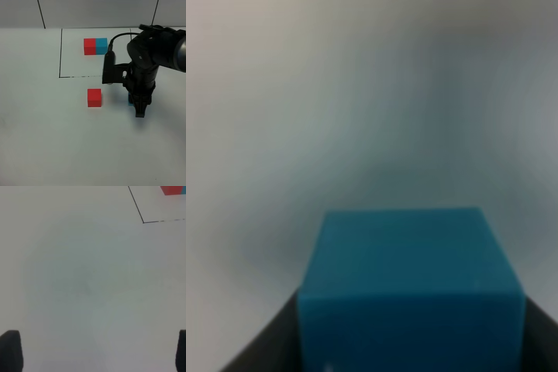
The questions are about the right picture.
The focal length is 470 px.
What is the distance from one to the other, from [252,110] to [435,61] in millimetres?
73

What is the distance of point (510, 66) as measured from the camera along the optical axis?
0.187 m

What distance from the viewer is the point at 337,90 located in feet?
0.600

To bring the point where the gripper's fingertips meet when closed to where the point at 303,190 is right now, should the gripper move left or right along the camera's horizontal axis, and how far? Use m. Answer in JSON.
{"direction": "left", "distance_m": 0.034}

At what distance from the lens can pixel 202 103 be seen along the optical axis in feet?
0.581

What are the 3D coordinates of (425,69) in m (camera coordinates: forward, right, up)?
(0.185, 0.021, 0.046)

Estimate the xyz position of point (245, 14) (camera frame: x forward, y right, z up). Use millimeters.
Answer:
(168, -44, 60)

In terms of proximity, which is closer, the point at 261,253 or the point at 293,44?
the point at 293,44

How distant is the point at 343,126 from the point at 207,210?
0.064 m

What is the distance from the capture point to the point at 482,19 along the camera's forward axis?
0.181 metres

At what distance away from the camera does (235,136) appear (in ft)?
0.602

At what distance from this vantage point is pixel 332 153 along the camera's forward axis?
0.192 m

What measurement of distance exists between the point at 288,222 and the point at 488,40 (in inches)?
4.30

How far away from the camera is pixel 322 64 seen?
178 mm

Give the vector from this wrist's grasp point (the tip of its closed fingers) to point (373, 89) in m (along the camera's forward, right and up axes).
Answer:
(0.065, -0.005, 0.068)

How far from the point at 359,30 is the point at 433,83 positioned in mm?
35

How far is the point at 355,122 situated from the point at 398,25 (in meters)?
0.040

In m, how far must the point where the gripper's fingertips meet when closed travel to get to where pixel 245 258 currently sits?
0.103

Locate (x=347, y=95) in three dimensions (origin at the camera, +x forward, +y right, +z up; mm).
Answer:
(184, -9, 35)

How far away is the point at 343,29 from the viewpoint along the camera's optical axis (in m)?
0.175

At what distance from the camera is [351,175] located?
196mm

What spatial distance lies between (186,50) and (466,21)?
103 millimetres
